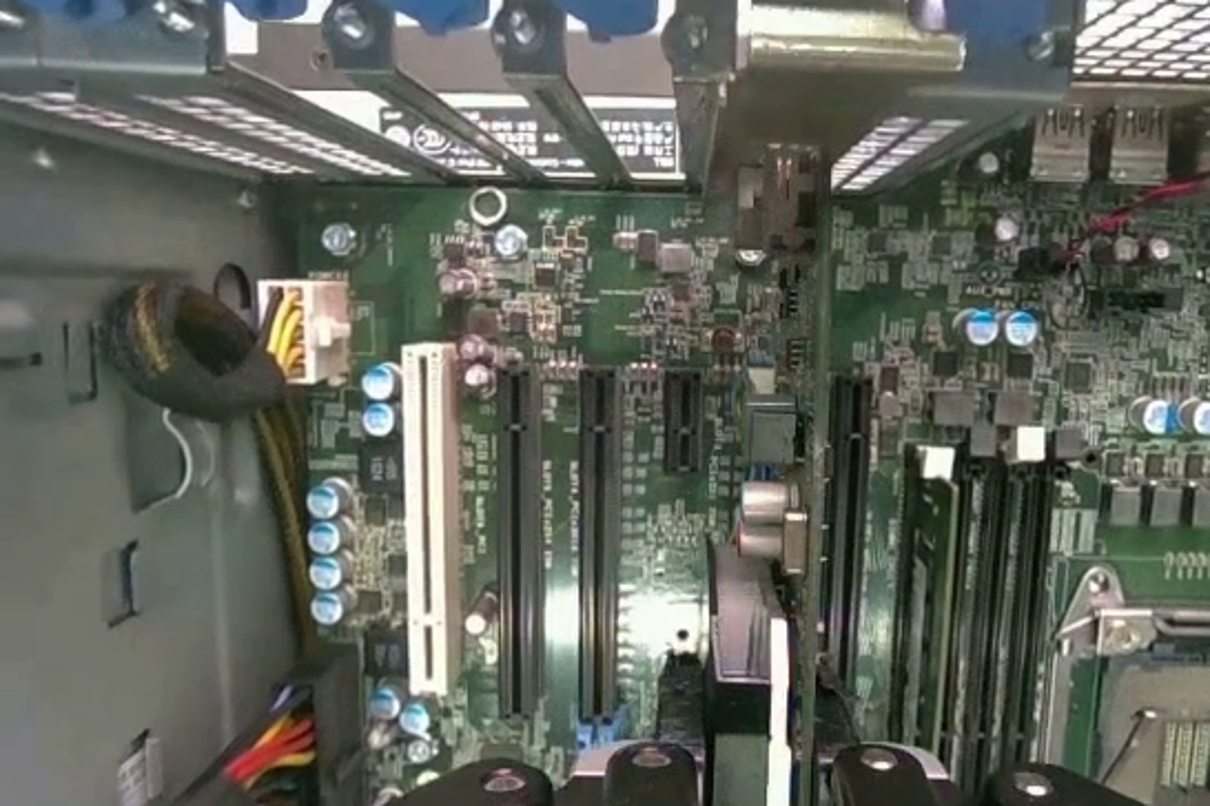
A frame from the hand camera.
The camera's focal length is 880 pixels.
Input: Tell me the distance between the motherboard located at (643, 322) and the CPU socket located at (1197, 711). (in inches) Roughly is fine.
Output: 7 in
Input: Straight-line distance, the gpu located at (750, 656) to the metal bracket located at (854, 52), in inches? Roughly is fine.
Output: 3 in
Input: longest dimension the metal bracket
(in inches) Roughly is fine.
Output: 1 in
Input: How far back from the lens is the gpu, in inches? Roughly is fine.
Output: 5 in
